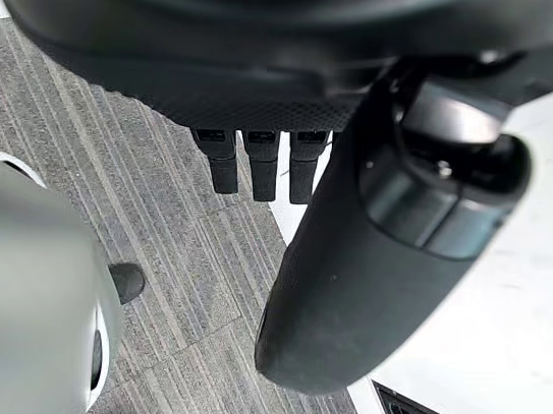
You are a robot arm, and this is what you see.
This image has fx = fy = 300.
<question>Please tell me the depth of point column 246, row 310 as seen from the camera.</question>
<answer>approximately 61.7 centimeters</answer>
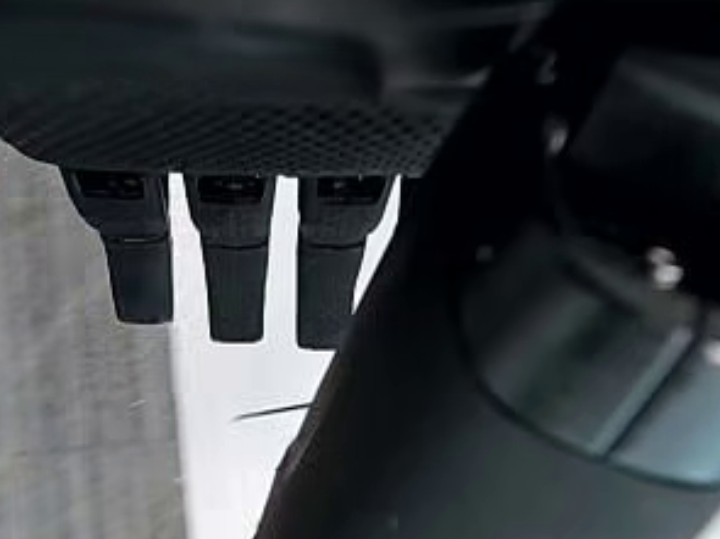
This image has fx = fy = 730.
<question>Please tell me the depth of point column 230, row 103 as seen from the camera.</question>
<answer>approximately 6.6 centimeters</answer>
